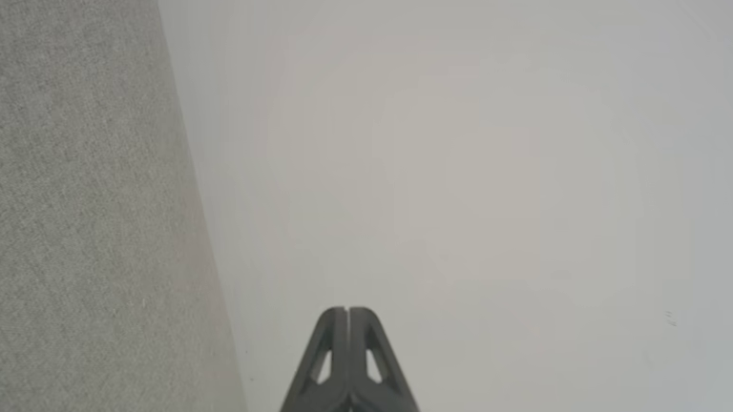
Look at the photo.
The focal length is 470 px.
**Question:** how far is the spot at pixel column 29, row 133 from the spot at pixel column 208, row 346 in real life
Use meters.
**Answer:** Roughly 0.257 m in a straight line.

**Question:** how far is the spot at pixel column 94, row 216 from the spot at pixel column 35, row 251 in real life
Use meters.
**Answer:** Roughly 0.044 m in a straight line.

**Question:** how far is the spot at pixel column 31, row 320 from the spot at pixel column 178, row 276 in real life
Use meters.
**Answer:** Roughly 0.151 m in a straight line.

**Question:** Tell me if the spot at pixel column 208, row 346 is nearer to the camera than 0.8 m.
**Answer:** Yes

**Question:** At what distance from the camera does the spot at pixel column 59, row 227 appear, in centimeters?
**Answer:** Roughly 19.3 cm.

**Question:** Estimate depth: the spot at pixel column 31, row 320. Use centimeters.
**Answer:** The camera is 17.3 cm from the spot at pixel column 31, row 320.

